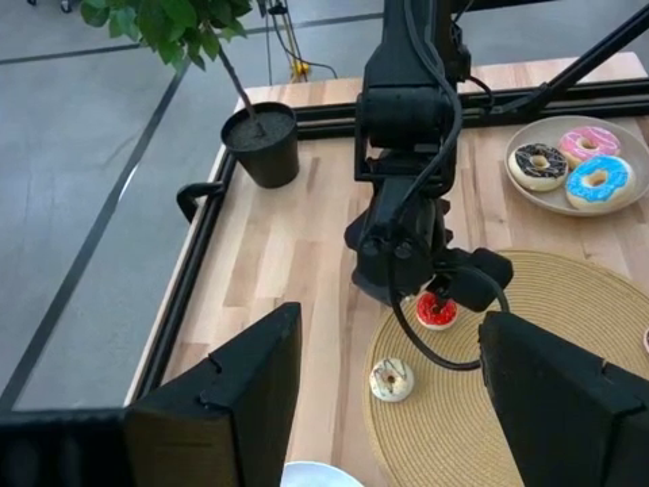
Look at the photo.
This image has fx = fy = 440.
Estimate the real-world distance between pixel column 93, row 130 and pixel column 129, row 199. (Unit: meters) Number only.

0.76

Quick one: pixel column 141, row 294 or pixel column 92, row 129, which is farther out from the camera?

pixel column 92, row 129

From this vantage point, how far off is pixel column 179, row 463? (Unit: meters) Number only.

0.05

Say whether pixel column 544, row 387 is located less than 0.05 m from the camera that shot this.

nope

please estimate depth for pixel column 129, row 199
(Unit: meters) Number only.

2.21

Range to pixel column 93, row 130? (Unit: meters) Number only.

2.67

